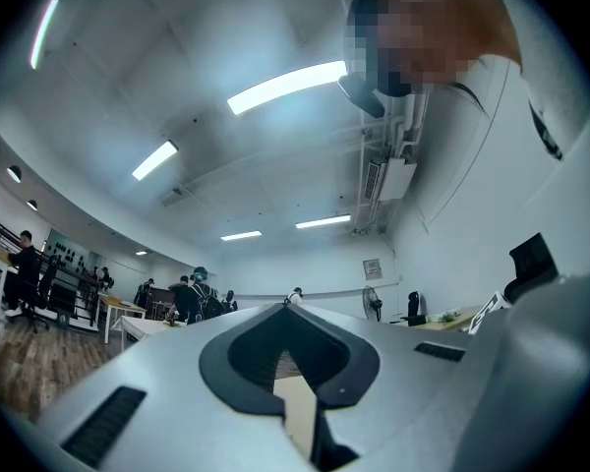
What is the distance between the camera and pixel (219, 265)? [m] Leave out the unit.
5.34
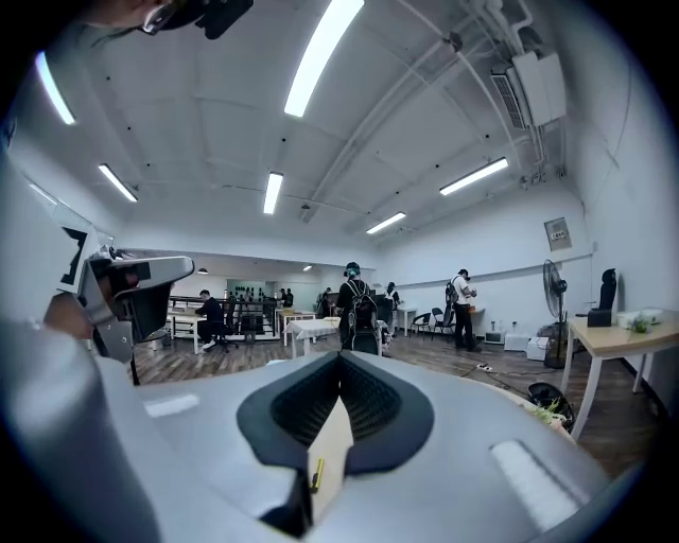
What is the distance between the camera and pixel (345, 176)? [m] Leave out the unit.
2.86
